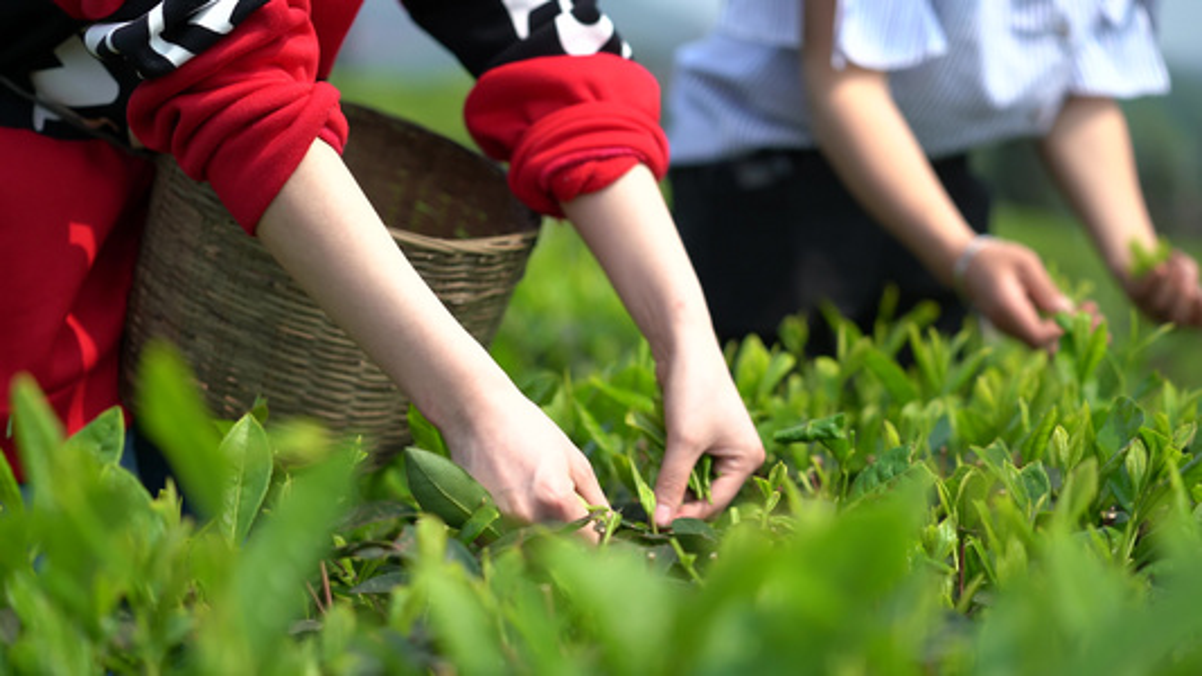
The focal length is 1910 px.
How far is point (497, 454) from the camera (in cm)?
136.6
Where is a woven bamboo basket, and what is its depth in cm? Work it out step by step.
Pixel: (285, 323)
Opposite edges: (127, 354), (528, 210)
Size in pixels = sqrt((528 - 127)^2 + (354 - 210)^2) = 426 px
Real size: about 35.6 cm
Depth = focal length * real size / size in pixels = 1910 * 35.6 / 426 = 159.6 cm
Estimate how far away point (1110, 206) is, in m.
2.415
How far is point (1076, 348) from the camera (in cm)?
181.2
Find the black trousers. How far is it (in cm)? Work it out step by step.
Pixel: (803, 244)
Opposite edges: (679, 228), (986, 230)
Size in pixels = sqrt((986 - 679)^2 + (230 - 228)^2) = 307 px
Real size: about 38.5 cm
Depth = focal length * real size / size in pixels = 1910 * 38.5 / 307 = 239.5 cm
